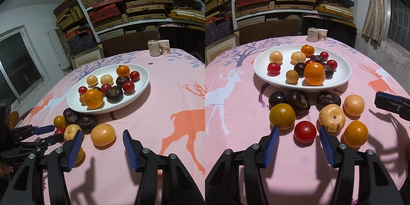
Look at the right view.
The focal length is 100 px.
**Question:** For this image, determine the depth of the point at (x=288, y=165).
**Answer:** 4.1 inches

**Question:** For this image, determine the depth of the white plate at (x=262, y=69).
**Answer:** 8.5 inches

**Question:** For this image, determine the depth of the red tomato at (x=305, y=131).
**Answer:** 4.6 inches

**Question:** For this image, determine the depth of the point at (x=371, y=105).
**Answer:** 7.6 inches

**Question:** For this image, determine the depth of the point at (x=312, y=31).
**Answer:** 18.0 inches

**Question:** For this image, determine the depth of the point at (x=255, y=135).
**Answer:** 4.9 inches

